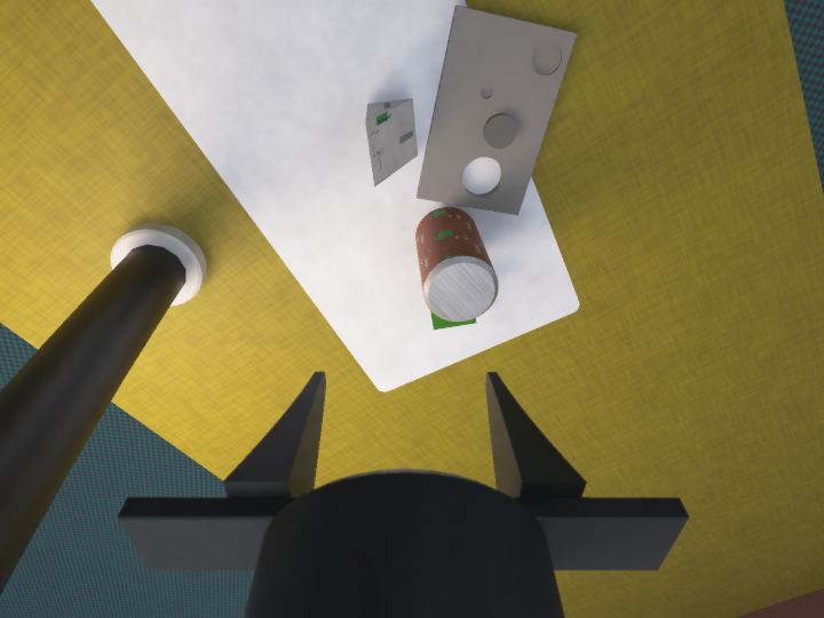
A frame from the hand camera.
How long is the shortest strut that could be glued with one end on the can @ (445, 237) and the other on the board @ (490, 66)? 0.4cm
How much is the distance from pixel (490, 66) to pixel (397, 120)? 9.5cm
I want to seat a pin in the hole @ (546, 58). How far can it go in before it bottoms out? 0.4cm
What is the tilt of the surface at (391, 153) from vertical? 28°
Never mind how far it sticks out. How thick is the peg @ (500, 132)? 3.1cm
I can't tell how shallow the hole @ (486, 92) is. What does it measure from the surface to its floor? 0.3cm
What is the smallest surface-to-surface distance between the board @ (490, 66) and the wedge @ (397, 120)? 0.6cm
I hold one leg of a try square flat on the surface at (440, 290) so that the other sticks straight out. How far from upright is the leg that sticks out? 0°
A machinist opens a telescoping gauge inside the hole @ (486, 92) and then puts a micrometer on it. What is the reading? 1.1cm
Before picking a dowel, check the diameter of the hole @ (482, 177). 4.0cm
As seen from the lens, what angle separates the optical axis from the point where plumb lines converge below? 33°
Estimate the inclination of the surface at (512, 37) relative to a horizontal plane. 0°
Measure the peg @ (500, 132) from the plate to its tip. 0.6cm
